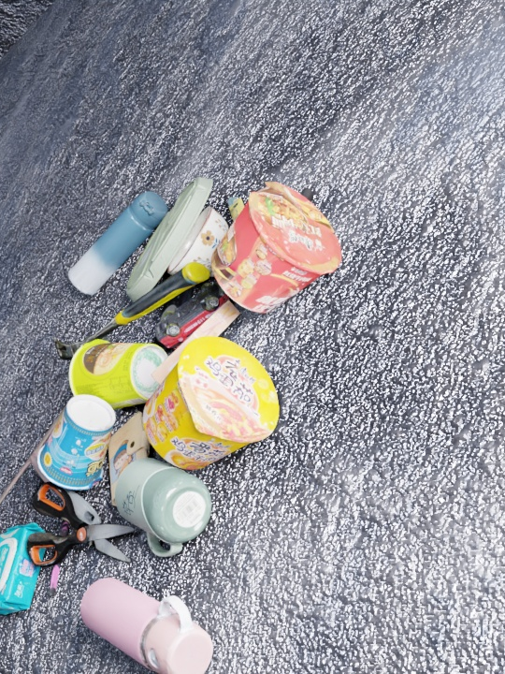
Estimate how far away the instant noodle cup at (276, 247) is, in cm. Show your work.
Edge pixels: (216, 282), (322, 212)
Actual size across the view ≈ 15.5 cm
Apparent size = √((322 - 216)² + (282 - 212)²) = 127 px
Focal length ≈ 860 px
Depth = focal length · actual size / apparent size = 860 · 15.5 / 127 = 105.0 cm
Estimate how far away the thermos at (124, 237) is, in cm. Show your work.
Edge pixels: (160, 196), (75, 287)
Actual size across the view ≈ 22.1 cm
Apparent size = √((160 - 75)² + (287 - 196)²) = 125 px
Depth = focal length · actual size / apparent size = 860 · 22.1 / 125 = 152.0 cm
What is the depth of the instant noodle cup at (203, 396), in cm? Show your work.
Edge pixels: (142, 410), (280, 410)
Actual size across the view ≈ 16.1 cm
Apparent size = 280 - 142 = 138 px
Depth = focal length · actual size / apparent size = 860 · 16.1 / 138 = 100.3 cm
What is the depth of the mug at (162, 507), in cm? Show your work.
Edge pixels: (129, 463), (196, 536)
Actual size across the view ≈ 11.8 cm
Apparent size = √((196 - 129)² + (536 - 463)²) = 99 px
Depth = focal length · actual size / apparent size = 860 · 11.8 / 99 = 102.5 cm
